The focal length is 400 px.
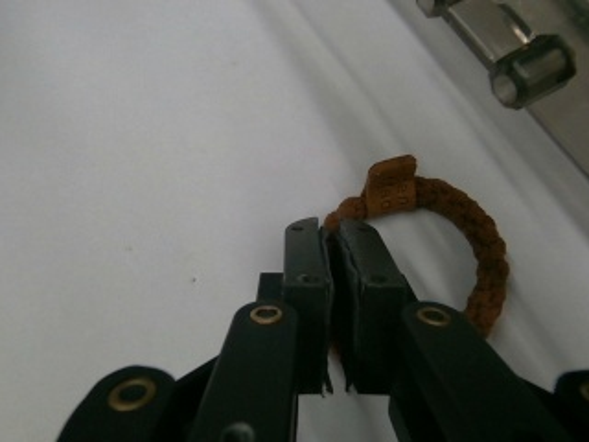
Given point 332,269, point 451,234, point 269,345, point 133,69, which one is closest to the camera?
point 269,345

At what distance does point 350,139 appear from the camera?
0.406 feet

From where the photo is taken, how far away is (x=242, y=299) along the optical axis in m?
0.111

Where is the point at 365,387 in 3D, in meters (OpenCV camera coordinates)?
(0.013, 0.031, 0.075)

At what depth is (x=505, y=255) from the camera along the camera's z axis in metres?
0.111

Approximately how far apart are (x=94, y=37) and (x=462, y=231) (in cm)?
13.9

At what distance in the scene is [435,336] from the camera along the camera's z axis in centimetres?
6.4

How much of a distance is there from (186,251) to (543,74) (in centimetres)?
9.5

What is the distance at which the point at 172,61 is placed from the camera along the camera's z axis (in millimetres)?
135

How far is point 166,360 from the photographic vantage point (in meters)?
0.108

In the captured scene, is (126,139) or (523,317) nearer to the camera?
(523,317)

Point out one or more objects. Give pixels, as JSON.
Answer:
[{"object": "brown braided bracelet", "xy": [457, 229]}]

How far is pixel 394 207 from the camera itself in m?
0.108

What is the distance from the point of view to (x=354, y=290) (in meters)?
0.076

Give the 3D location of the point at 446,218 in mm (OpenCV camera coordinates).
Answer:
(43, -1, 115)

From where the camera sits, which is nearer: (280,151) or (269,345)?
(269,345)

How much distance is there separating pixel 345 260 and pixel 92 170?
0.291 ft

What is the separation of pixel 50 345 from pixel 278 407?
3.60 inches
